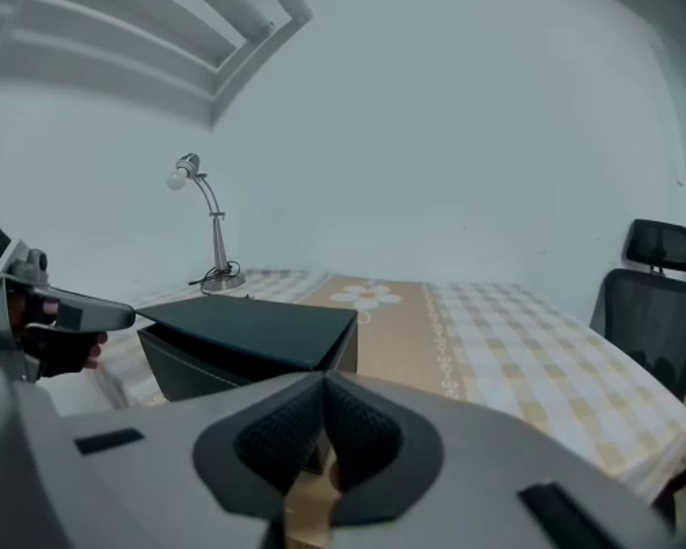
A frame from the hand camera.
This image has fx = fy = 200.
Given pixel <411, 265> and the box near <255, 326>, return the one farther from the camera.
pixel <411, 265>
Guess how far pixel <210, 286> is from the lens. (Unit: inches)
approximately 23 inches
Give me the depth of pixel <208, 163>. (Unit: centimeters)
approximately 75 centimeters
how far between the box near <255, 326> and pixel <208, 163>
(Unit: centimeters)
approximately 99 centimeters
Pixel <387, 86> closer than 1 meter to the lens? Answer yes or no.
yes
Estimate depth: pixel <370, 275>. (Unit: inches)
approximately 28 inches
